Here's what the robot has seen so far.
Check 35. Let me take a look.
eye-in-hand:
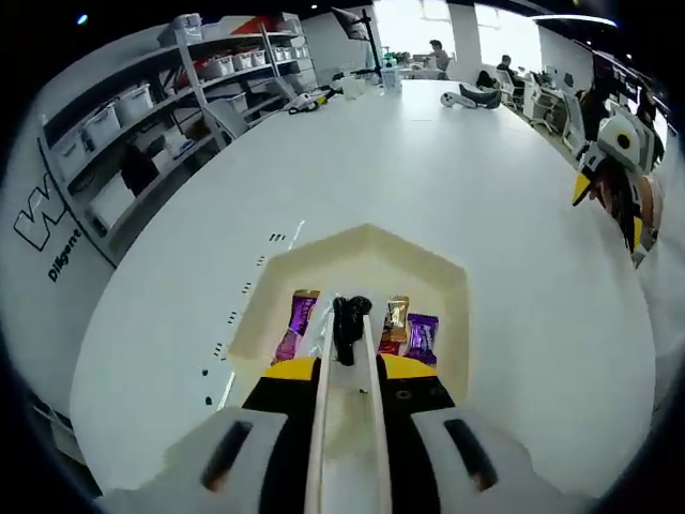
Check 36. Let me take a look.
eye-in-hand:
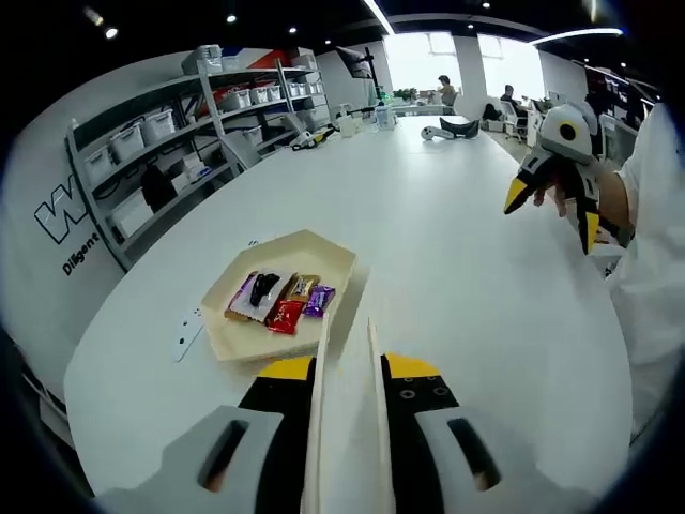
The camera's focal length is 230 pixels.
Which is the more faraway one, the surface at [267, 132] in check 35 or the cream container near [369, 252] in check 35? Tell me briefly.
The surface at [267, 132] in check 35, I'd say.

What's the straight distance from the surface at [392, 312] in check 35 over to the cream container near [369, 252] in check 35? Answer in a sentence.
They're about 0.073 m apart.

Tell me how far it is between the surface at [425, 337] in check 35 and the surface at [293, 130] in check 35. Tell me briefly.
Around 0.747 m.

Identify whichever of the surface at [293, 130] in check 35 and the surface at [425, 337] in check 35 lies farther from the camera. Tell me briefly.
The surface at [293, 130] in check 35.

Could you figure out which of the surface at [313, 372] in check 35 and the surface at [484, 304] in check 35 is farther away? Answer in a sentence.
It's the surface at [484, 304] in check 35.

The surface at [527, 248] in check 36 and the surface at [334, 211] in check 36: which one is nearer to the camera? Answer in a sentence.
The surface at [527, 248] in check 36 is closer.

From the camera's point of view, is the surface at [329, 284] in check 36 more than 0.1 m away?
Yes

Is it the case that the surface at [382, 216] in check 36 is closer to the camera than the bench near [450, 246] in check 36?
No

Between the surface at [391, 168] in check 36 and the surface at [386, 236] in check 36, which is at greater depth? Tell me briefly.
The surface at [391, 168] in check 36, by depth.

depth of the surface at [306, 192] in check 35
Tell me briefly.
Approximately 0.364 m.

